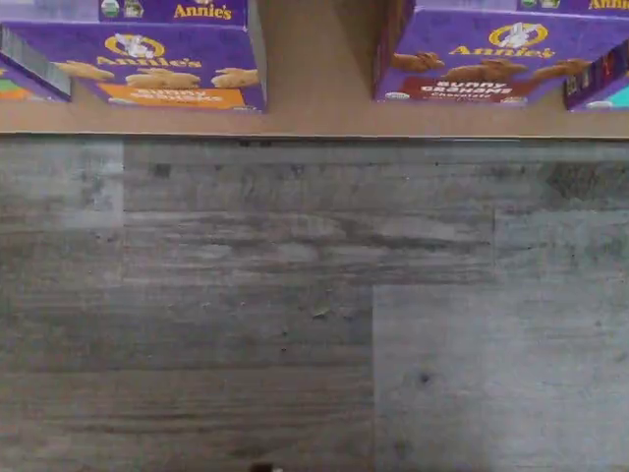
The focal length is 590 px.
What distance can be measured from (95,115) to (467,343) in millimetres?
413

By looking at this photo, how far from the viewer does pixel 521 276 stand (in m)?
0.605

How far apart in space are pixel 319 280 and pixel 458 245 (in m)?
0.146

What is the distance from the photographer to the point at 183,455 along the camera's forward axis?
1.931ft

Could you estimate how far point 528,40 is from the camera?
0.370 metres

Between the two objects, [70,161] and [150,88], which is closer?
[150,88]

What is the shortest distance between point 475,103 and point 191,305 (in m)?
0.330

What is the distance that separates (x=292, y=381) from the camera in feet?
1.948

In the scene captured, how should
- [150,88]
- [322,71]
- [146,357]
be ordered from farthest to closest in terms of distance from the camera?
[146,357] > [322,71] > [150,88]

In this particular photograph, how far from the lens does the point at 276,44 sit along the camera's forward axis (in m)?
0.527

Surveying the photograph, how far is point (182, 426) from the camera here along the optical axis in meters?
0.589

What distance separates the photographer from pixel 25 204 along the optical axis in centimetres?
58.7

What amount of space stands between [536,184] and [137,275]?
0.413 meters

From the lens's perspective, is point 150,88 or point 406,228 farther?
point 406,228

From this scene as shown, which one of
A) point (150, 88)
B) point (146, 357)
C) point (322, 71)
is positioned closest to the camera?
point (150, 88)

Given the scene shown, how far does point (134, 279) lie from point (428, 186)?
0.310m

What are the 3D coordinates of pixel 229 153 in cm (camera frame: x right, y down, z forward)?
(-9.4, -9.3, 59.6)

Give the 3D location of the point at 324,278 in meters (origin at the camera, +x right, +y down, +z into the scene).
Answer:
(0.002, 0.032, 0.597)

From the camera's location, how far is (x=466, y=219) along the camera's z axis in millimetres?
604

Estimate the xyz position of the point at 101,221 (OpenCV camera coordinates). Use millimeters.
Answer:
(-219, -25, 590)

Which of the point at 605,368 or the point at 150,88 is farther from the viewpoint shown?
the point at 605,368

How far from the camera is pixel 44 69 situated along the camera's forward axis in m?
0.465

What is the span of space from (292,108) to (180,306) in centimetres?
22.4
